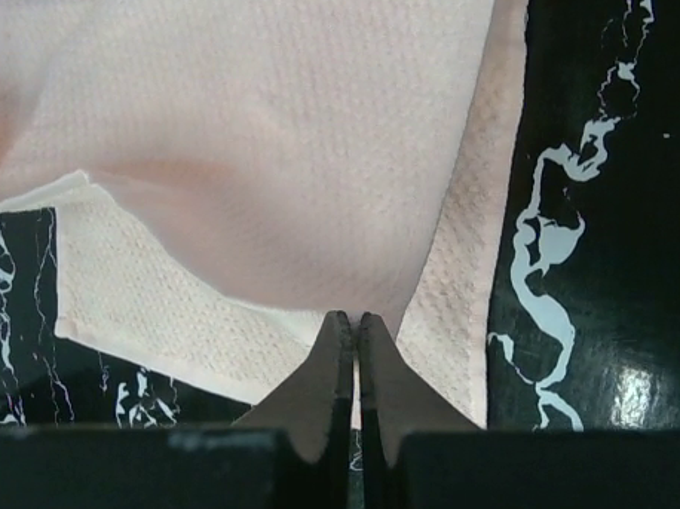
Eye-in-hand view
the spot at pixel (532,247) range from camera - 20.5cm
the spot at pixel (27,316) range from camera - 36.6cm
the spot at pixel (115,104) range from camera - 25.9cm
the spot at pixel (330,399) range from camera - 9.0cm
